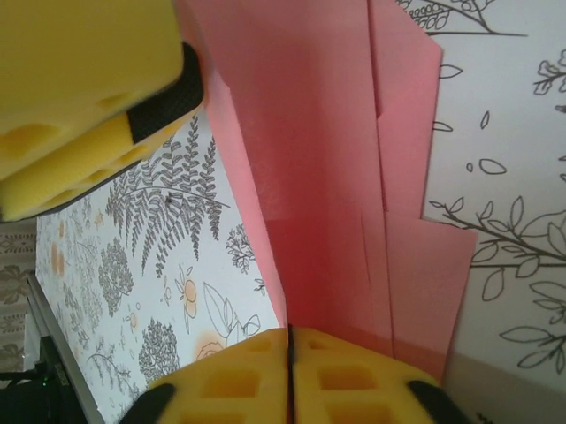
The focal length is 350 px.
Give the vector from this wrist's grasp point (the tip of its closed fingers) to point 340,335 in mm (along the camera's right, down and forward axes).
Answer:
(14, -2, 0)

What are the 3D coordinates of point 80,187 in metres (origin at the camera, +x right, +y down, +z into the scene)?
(-0.059, -0.007, 0.098)

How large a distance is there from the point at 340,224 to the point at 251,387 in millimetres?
46

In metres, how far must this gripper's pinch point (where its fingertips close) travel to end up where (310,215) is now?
0.04

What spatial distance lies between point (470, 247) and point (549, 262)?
0.01 m

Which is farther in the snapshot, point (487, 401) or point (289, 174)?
point (289, 174)

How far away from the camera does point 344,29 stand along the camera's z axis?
9.2cm

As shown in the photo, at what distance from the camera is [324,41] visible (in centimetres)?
9.6

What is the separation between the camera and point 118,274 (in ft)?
0.78

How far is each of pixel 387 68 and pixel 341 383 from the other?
74mm

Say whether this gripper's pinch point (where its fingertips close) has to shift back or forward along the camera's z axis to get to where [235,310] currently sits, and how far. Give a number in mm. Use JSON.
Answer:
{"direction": "forward", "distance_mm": 41}

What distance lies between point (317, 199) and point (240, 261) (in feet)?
0.16

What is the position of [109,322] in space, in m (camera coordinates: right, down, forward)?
(-0.131, 0.082, 0.253)

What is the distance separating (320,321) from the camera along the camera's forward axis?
97 millimetres

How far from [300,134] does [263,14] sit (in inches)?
1.56

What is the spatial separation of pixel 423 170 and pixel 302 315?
0.05 meters

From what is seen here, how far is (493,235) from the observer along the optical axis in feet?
0.23

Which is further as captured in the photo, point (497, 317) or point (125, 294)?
point (125, 294)

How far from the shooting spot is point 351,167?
0.300ft

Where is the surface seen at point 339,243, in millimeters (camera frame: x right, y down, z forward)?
(15, 9, 94)

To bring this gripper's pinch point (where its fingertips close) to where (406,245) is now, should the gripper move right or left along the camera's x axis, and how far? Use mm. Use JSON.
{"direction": "right", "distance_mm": 27}

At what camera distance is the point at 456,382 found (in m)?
0.07

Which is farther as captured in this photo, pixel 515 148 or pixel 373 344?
pixel 373 344

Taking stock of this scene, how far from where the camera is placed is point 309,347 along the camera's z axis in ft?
0.25

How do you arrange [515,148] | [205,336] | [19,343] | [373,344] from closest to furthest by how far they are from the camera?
1. [515,148]
2. [373,344]
3. [205,336]
4. [19,343]

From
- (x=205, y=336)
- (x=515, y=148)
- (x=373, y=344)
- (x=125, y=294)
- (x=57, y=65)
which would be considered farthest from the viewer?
(x=125, y=294)

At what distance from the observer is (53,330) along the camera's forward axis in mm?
424
